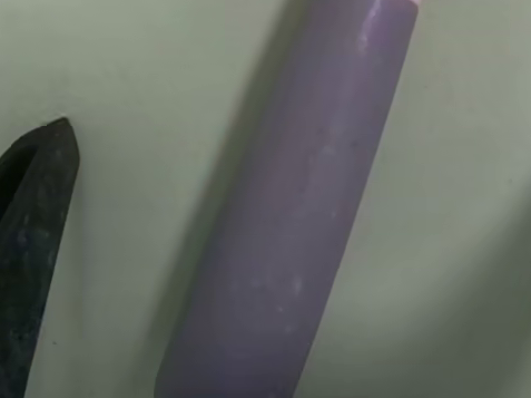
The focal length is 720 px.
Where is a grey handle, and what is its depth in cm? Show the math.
Position in the image: (268, 263)
Edges: (228, 200), (346, 244)
Apparent size = √((346 − 228)² + (244 − 200)²) = 126 px
Real size ≈ 2.1 cm
Distance from the camera = focal length × real size / apparent size = 720 × 2.1 / 126 = 12.0 cm
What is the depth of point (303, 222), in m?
0.116
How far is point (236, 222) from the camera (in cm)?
11.7
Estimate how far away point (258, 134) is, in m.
0.117
